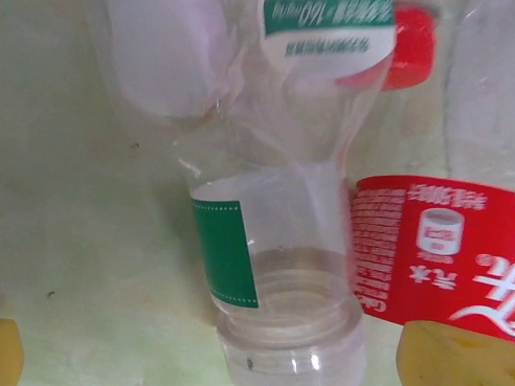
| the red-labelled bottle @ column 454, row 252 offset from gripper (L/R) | 7 cm to the right. |
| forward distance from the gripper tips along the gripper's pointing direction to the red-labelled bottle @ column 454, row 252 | 3 cm. |
